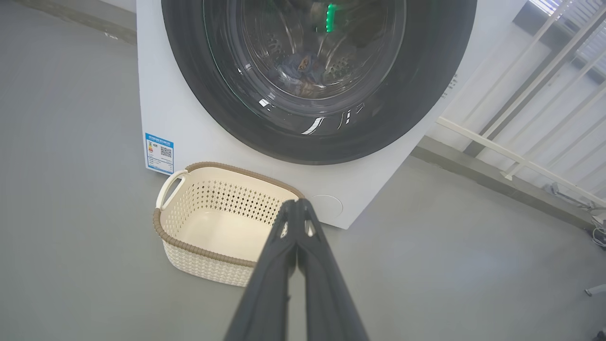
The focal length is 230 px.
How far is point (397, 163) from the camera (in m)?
0.518
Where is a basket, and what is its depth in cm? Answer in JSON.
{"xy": [215, 216], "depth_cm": 57.5}
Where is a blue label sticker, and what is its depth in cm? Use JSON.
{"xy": [161, 147], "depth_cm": 53.8}
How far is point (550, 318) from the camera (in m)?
0.721
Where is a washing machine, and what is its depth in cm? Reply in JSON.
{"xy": [297, 89], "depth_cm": 47.7}
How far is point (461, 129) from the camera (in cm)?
137.8
